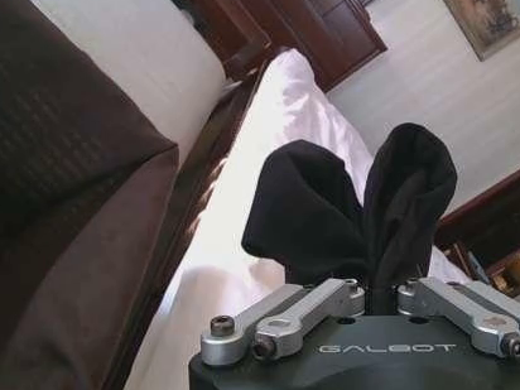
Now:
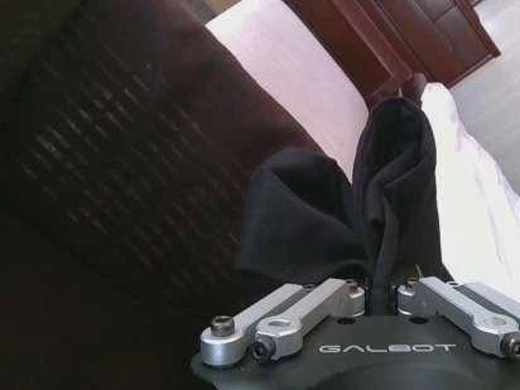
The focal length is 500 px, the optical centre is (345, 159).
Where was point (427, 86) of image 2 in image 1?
[284, 54]
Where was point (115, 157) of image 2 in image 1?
out of view
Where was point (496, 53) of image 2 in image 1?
[383, 49]
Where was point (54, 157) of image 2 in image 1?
out of view
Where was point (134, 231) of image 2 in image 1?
out of view
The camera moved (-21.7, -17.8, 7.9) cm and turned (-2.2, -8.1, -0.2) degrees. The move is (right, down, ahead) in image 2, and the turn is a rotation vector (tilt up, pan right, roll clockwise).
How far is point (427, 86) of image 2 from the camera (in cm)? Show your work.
In image 1: (284, 54)
Lens distortion: small
With the camera's turn undone = (284, 54) rotated by (2.2, 8.1, 0.2) degrees = (355, 34)
Parallax in x = 355 - 427 = -72 px
Pixels from centre = 355 - 345 = 10 px
Depth = (focal length * move right - pixels from centre * move ahead) / parallax = (500 * (-21.7) - 10 * 7.9) / (-72) = (-10850 - 79) / (-72) = -10929 / (-72) = 151.8 cm
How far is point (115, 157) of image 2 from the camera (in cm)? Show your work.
In image 1: out of view, so can't triangulate
Depth by eye ≈ 31.0 cm
